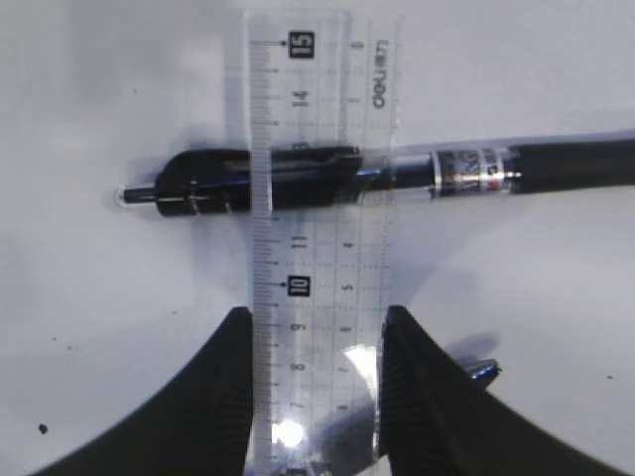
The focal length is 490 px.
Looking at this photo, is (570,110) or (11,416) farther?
(11,416)

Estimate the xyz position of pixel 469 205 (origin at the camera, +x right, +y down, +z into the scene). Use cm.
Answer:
(3.8, -0.3, 12.3)

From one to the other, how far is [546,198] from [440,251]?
1.13 inches

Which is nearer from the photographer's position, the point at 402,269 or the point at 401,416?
the point at 401,416

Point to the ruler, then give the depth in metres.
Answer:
(317, 198), 0.113 metres

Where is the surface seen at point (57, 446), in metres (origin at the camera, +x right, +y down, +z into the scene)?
(-0.079, 0.069, 0.147)

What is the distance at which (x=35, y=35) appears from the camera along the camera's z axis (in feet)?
0.373

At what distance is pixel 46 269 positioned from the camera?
0.130m

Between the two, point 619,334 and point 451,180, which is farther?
point 619,334

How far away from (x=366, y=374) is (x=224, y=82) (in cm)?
7.9

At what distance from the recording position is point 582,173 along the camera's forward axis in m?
0.113

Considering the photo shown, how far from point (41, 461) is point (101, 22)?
129mm

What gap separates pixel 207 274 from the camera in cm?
13.0

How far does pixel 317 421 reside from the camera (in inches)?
4.92

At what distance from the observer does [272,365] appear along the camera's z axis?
122mm

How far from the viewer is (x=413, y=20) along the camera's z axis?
0.363ft

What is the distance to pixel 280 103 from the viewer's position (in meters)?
0.112

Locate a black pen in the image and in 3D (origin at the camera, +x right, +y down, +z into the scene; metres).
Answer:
(397, 174), at (0.018, -0.010, 0.113)

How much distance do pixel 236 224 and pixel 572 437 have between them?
0.115 metres
